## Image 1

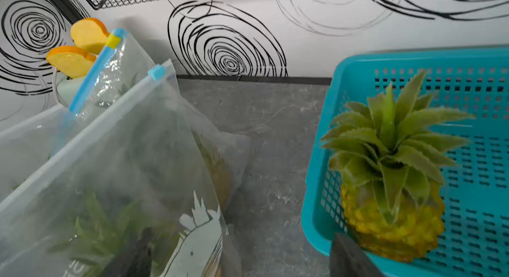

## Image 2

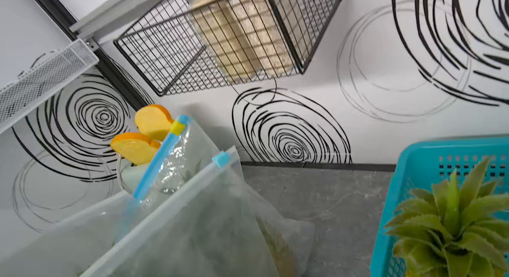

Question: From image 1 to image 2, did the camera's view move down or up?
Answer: Up.

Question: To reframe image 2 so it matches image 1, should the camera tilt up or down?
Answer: Down.

